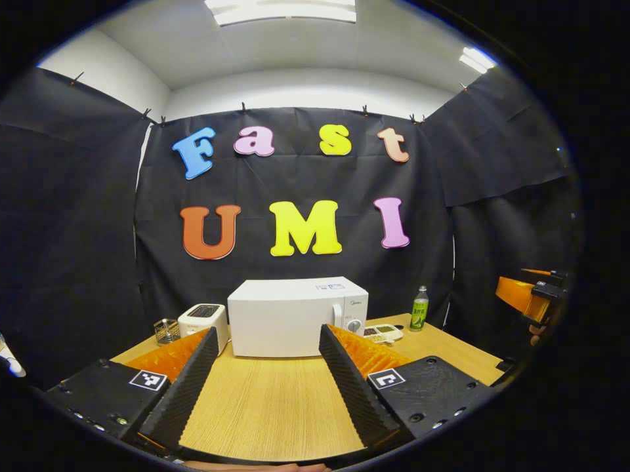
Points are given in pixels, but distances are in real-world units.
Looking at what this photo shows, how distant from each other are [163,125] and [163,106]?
1.168ft

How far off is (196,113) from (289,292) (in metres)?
1.33

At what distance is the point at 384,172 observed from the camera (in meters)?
1.07

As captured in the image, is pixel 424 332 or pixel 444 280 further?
pixel 444 280

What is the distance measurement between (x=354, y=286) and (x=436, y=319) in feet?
2.54

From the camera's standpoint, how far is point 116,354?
489 mm

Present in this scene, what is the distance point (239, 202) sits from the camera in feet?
3.13

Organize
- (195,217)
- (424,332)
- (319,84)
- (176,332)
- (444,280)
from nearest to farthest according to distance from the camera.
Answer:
1. (176,332)
2. (424,332)
3. (195,217)
4. (444,280)
5. (319,84)

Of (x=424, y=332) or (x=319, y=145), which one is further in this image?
(x=319, y=145)

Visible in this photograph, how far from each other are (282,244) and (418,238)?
0.71 metres

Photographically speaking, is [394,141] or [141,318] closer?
[141,318]

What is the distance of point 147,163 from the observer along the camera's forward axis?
81.1 cm

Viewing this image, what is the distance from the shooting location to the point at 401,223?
1031 millimetres

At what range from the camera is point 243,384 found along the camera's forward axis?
367 millimetres

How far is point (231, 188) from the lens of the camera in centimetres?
95.0

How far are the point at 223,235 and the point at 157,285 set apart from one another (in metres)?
0.46

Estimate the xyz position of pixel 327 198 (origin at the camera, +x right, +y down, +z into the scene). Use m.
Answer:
(0.065, -0.213, 1.040)

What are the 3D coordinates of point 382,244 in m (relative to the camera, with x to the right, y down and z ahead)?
(0.336, 0.044, 1.005)

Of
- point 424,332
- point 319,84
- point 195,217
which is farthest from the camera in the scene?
point 319,84

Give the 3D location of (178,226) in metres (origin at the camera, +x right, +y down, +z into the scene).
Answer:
(-0.658, -0.056, 0.862)

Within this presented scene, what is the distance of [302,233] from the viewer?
39.21 inches

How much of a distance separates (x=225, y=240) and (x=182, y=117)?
1.00 metres

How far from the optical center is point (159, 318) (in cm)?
78.2
